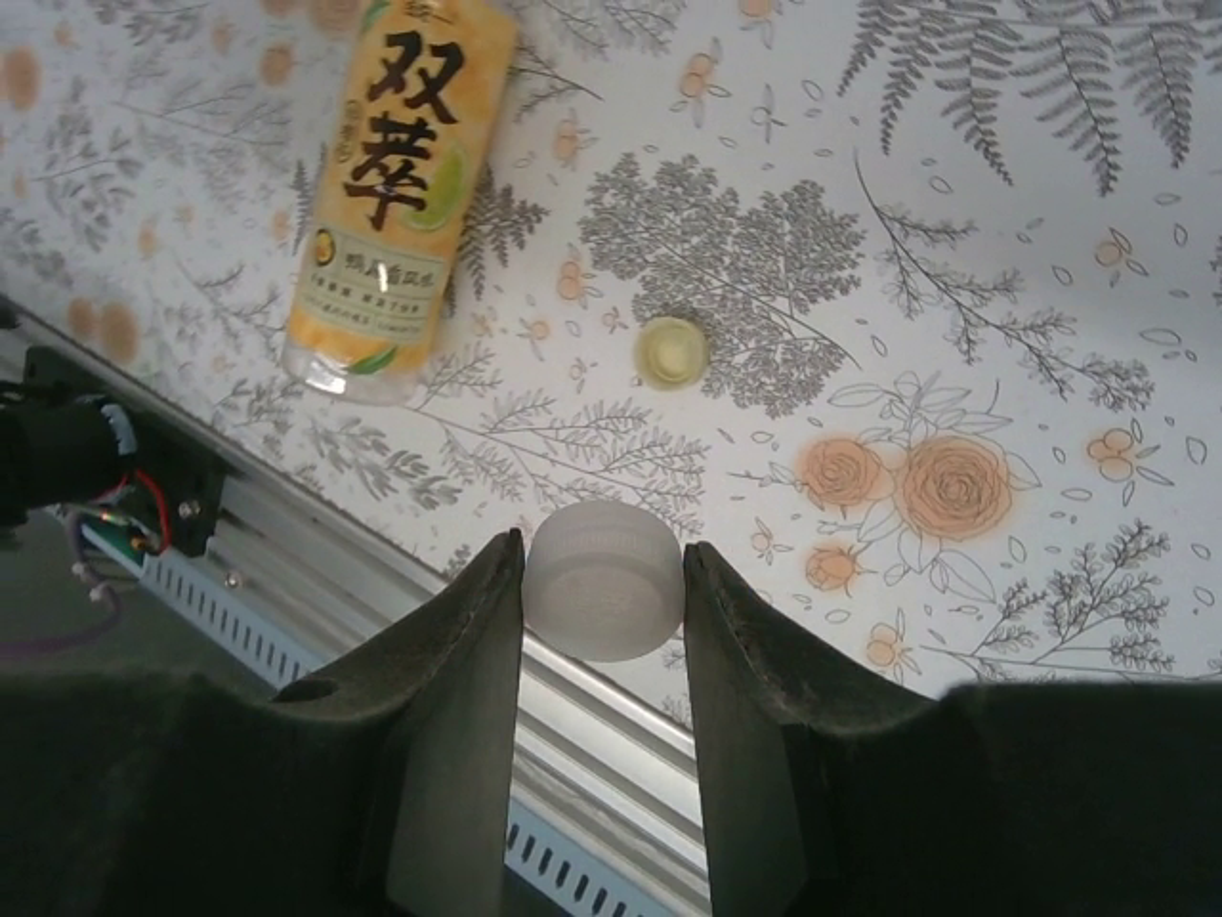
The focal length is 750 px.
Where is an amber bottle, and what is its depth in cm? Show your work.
Location: (396, 191)
Opposite edges: (321, 175), (467, 212)
Apparent size = √((467 - 321)² + (212 - 175)²) = 151 px
True size ≈ 6.0 cm
Depth = focal length · true size / apparent size = 750 · 6.0 / 151 = 29.8 cm
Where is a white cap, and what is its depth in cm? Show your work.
Location: (604, 583)
Opposite edges: (603, 501), (603, 661)
Apparent size = 661 - 501 = 160 px
True size ≈ 3.1 cm
Depth = focal length · true size / apparent size = 750 · 3.1 / 160 = 14.5 cm
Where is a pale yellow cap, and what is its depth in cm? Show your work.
Location: (671, 352)
Opposite edges: (636, 352), (709, 352)
Apparent size = 709 - 636 = 73 px
True size ≈ 3.1 cm
Depth = focal length · true size / apparent size = 750 · 3.1 / 73 = 31.8 cm
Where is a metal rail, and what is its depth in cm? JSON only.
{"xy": [382, 574], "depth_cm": 41.0}
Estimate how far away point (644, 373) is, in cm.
32.0
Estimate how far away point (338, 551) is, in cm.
42.2
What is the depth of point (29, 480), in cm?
41.9
